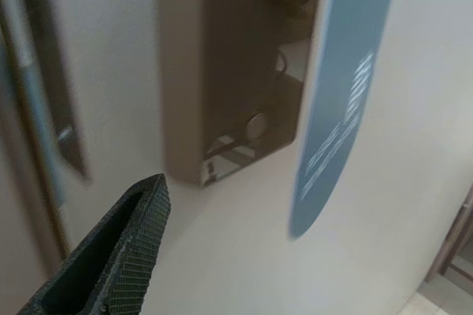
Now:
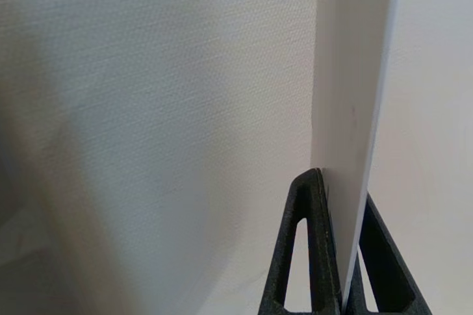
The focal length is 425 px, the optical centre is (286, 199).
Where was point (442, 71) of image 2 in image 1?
[441, 7]
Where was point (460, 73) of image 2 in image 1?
[449, 13]
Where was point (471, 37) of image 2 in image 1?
out of view
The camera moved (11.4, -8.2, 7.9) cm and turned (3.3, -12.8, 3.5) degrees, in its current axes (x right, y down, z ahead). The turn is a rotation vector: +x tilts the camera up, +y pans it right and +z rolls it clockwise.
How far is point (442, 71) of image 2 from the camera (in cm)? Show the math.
Match in image 1: (441, 7)
Lens distortion: small
Without the rotation = (441, 7) rotated by (-3.3, 12.8, -3.5) degrees = (541, 3)
Shift in x = 541 - 442 = 99 px
Pixels from centre = 541 - 286 = 255 px
Depth = (focal length * move right - pixels from centre * move ahead) / shift = (425 * 11.4 - 255 * 7.9) / 99 = (4845 - 2014.5) / 99 = 2830.5 / 99 = 28.6 cm
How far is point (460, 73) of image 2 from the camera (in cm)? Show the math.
Match in image 1: (449, 13)
Lens distortion: small
Without the rotation = (449, 13) rotated by (-3.3, 12.8, -3.5) degrees = (551, 8)
Shift in x = 551 - 460 = 91 px
Pixels from centre = 551 - 286 = 265 px
Depth = (focal length * move right - pixels from centre * move ahead) / shift = (425 * 11.4 - 265 * 7.9) / 91 = (4845 - 2093.5) / 91 = 2751.5 / 91 = 30.2 cm
